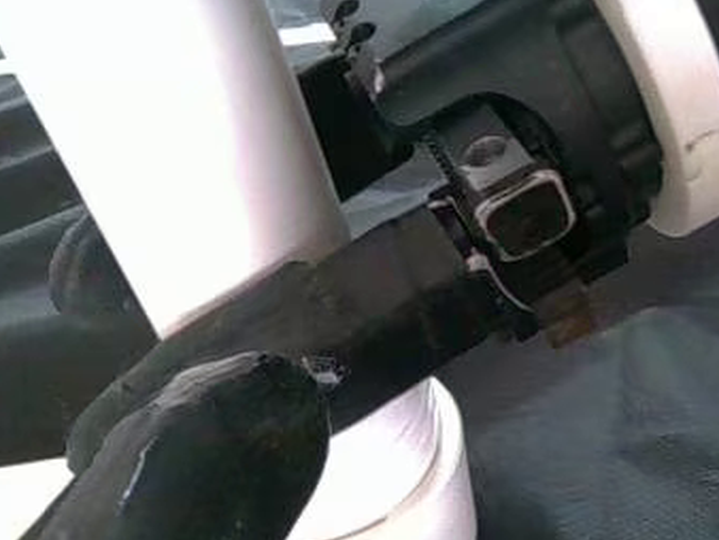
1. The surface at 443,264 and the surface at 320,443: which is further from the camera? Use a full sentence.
Comparing the surface at 443,264 with the surface at 320,443, the object at greater depth is the surface at 443,264.
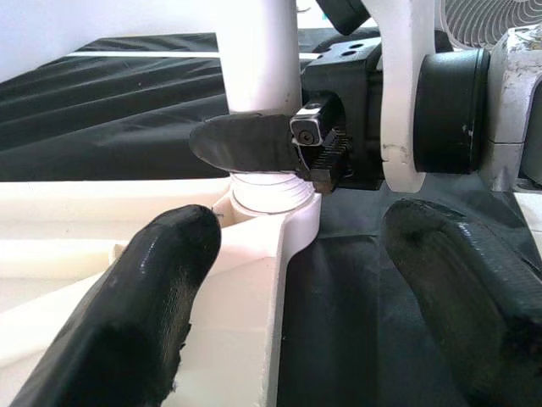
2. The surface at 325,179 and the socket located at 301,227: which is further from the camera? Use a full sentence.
Comparing the surface at 325,179 with the socket located at 301,227, the object at greater depth is the socket located at 301,227.
